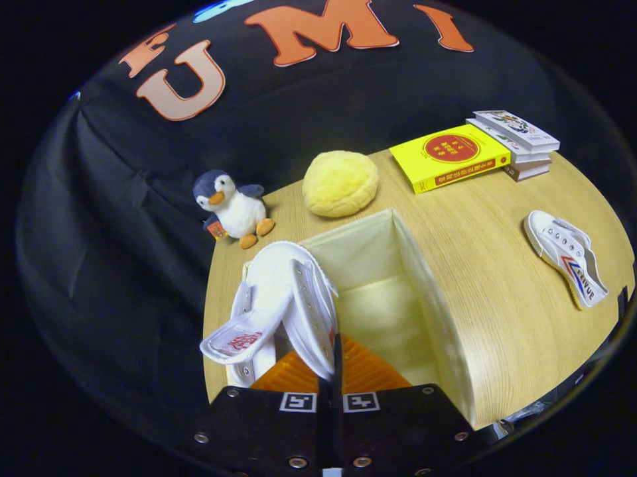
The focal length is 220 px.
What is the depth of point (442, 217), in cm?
38.1
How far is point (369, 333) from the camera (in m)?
0.30
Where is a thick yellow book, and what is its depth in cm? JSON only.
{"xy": [456, 153], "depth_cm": 38.7}
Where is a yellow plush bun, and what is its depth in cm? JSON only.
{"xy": [341, 176], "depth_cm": 38.6}
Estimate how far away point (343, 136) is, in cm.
59.1
